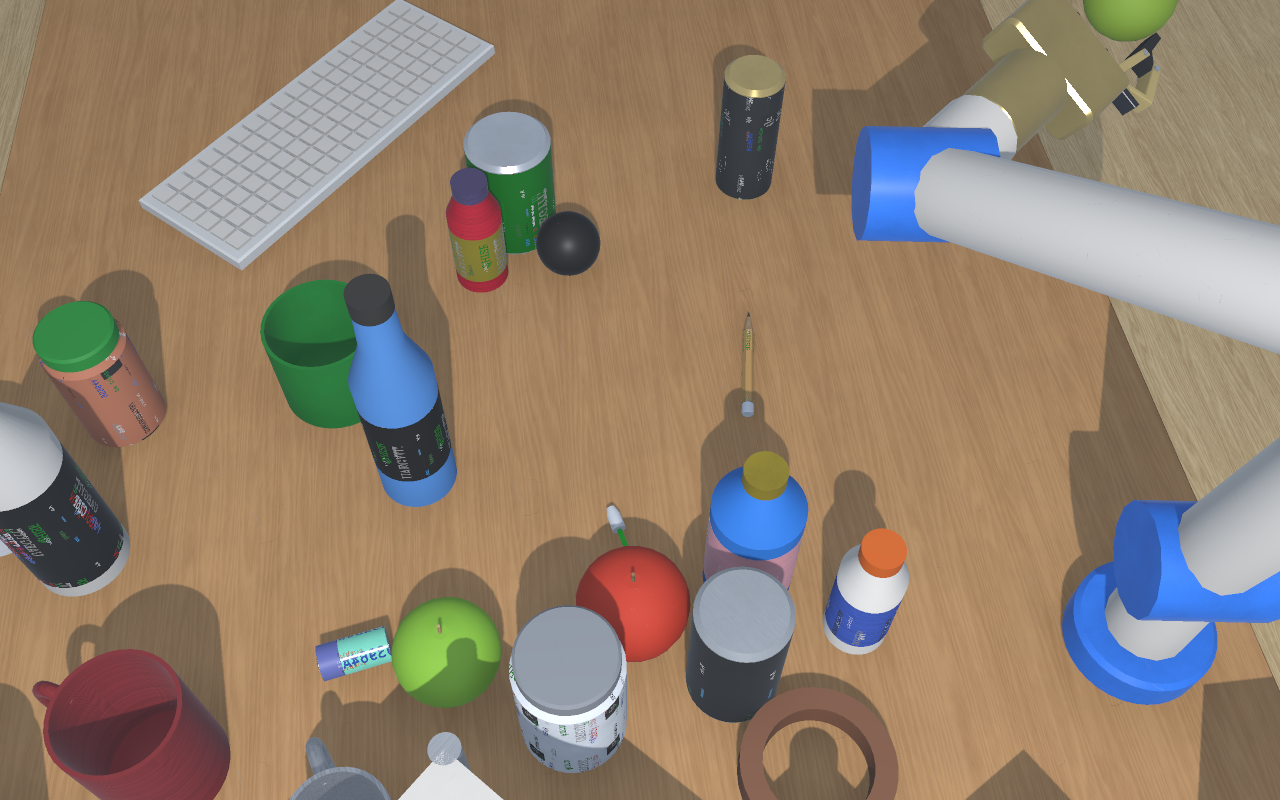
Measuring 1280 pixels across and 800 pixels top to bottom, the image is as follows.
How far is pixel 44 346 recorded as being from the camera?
87.8 cm

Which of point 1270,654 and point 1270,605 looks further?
point 1270,654

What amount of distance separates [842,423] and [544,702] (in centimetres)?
38.3

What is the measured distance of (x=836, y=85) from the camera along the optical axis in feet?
3.991

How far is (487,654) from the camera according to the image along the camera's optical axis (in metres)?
0.818

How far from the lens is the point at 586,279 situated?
42.21 inches

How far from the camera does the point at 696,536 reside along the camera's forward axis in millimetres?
930

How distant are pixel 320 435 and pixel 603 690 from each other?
1.230 feet

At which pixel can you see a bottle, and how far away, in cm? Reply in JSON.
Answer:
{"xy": [867, 592], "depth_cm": 80.1}

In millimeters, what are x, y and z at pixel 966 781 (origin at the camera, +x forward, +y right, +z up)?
(826, 225, -263)

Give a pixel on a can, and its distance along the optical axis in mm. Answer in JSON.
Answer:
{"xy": [749, 126], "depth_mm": 1045}

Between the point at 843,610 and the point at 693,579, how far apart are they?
12.7 cm

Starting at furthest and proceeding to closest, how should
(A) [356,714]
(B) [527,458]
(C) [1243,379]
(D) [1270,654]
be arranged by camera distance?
(C) [1243,379], (D) [1270,654], (B) [527,458], (A) [356,714]

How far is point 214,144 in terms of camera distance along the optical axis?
1143mm

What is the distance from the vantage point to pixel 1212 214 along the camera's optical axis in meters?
0.613

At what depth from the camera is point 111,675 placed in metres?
0.777

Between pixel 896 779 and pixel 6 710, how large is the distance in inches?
24.54

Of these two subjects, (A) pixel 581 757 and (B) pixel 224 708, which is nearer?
(A) pixel 581 757

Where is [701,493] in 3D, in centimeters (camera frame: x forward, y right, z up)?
(95.1, 4.9, -7.4)
